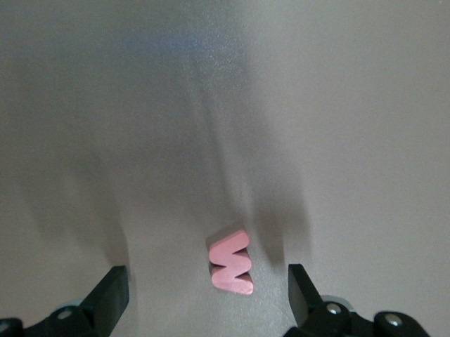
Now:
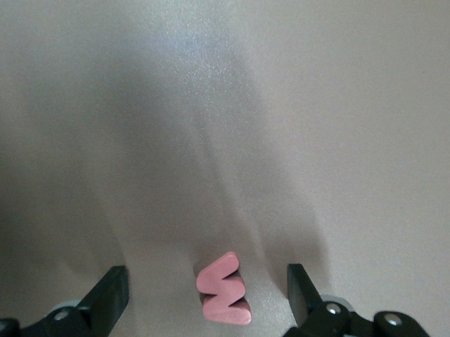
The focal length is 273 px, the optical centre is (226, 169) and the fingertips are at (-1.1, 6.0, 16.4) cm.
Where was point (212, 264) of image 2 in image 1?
[224, 240]
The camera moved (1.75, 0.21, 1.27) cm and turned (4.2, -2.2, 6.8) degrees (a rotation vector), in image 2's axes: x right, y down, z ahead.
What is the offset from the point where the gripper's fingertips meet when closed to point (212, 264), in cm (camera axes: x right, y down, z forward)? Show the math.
Same point in image 1: (224, 240)
Lens distortion: small
With the camera's turn undone = (224, 240) rotated by (-4.2, 2.2, -6.8) degrees = (244, 261)
Disparity in x = 244 - 212 = 32 px
Pixels from centre = 244 - 226 = 18 px
Depth = (focal length × move right - pixels from centre × move ahead) / disparity = (273 × 1.75 - 18 × 1.27) / 32 = (477.75 - 22.86) / 32 = 454.89 / 32 = 14.2 cm
Right of the camera = (x - centre x) × depth / focal length = (212 - 226) × 14.2 / 273 = -0.7 cm
Down from the camera = (y - centre y) × depth / focal length = (264 - 169) × 14.2 / 273 = 4.9 cm
From the fingertips = (right, down, depth) - fingertips = (-0.7, 4.9, 14.2) - (-1.1, 6.0, 16.4) = (0.4, -1.1, -2.2) cm
Would closing now pinch that exact spot? maybe
